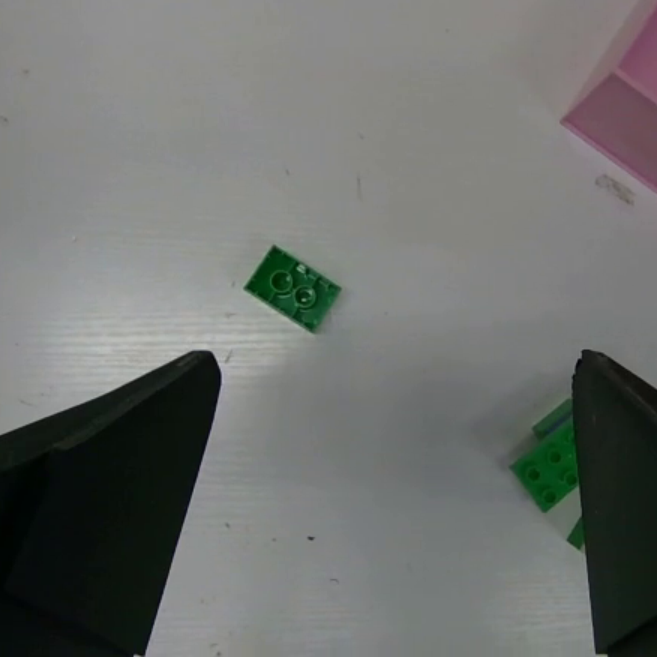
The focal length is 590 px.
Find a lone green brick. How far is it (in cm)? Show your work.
Position in the image: (294, 287)
Edges: (258, 265), (328, 311)
Span in the image = √((328 − 258)² + (311 − 265)²) = 84 px
True span ≈ 4.9 cm
Distance from the camera = focal length × true span / span in the image = 590 × 4.9 / 84 = 34.4 cm
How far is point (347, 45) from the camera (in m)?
0.382
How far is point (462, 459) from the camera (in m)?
0.368
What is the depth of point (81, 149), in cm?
35.4
